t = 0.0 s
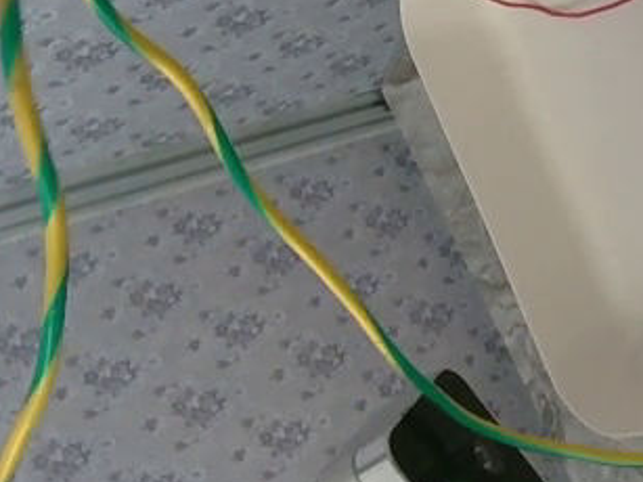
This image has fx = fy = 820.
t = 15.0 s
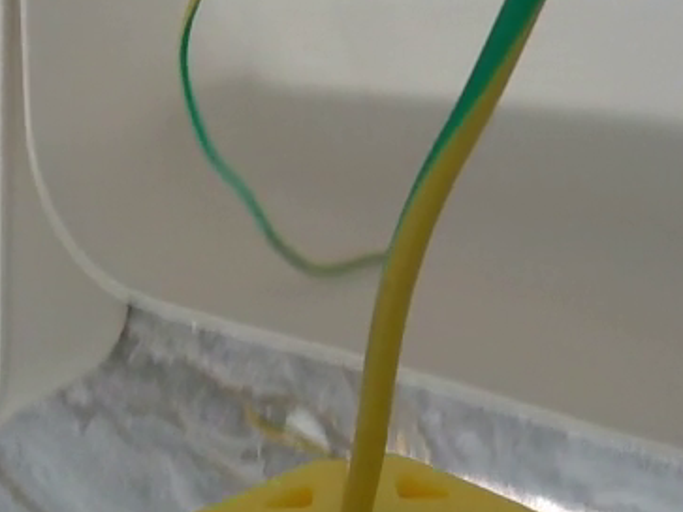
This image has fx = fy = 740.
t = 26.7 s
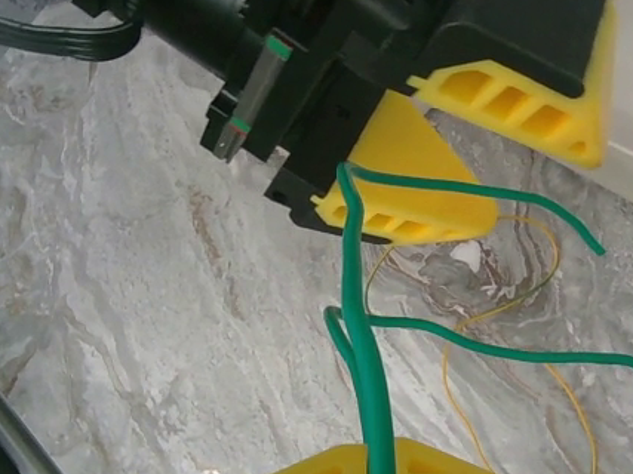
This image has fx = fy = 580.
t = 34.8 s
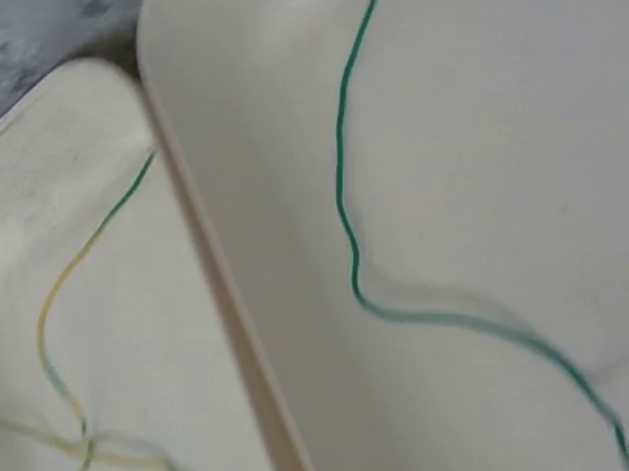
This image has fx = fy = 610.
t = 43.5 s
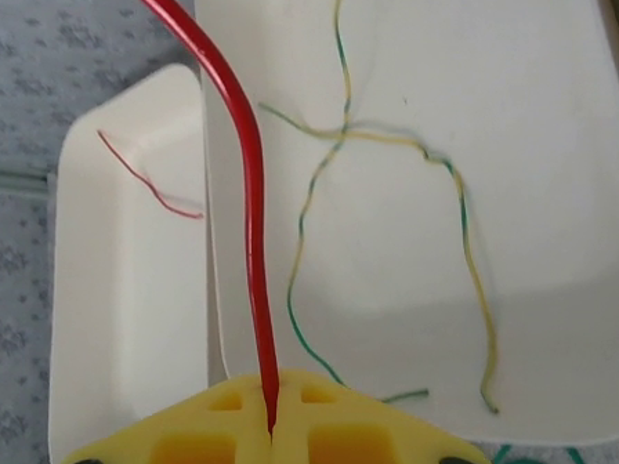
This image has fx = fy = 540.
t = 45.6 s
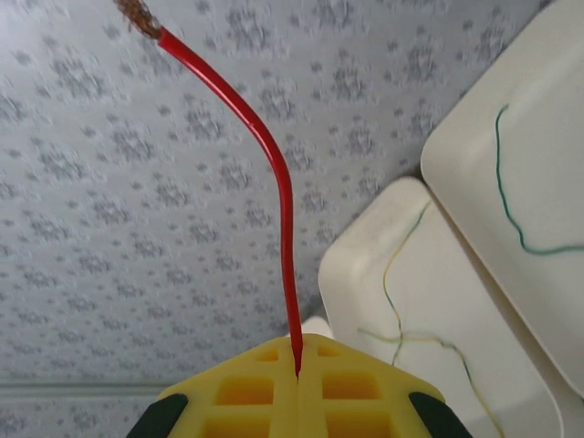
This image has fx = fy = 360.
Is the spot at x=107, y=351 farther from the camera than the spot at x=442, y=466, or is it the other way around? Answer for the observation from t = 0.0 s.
spot at x=107, y=351

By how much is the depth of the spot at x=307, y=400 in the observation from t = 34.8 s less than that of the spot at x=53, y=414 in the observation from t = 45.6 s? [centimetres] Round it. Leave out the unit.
50

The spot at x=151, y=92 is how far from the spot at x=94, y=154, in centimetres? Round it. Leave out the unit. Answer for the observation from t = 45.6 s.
11

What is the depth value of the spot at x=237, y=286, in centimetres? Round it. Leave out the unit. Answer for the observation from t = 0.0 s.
84

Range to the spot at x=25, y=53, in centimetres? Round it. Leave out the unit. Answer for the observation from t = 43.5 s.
51

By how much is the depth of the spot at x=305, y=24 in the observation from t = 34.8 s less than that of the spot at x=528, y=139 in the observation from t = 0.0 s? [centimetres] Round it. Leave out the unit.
29

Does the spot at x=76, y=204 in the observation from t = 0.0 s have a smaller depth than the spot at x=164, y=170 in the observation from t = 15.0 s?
nope

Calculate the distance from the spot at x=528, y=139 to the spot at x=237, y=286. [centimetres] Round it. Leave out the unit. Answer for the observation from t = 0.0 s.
35

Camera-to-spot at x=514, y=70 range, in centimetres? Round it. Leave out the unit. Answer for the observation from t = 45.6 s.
43

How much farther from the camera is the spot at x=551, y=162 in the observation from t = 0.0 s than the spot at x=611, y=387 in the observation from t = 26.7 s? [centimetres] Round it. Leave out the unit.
30

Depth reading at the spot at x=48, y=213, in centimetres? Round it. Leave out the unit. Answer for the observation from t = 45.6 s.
46

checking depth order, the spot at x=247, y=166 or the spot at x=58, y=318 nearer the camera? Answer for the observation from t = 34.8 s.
spot at x=247, y=166

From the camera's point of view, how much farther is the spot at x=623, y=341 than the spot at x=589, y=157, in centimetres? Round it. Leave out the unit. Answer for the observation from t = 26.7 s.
17

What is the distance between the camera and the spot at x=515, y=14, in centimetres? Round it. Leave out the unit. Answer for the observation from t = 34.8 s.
28

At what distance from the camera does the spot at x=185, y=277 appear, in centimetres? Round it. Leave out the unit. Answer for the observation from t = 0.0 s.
83

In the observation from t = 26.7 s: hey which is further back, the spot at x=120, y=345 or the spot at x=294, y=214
spot at x=120, y=345

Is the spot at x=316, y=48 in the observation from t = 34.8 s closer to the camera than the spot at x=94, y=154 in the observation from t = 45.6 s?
yep

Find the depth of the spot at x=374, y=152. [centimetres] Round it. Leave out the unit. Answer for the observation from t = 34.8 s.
31

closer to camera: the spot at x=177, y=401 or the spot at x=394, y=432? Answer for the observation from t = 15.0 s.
spot at x=394, y=432

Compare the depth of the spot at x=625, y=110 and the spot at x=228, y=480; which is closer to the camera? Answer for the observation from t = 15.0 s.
spot at x=625, y=110

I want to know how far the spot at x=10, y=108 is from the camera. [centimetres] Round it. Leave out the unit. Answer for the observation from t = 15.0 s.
23

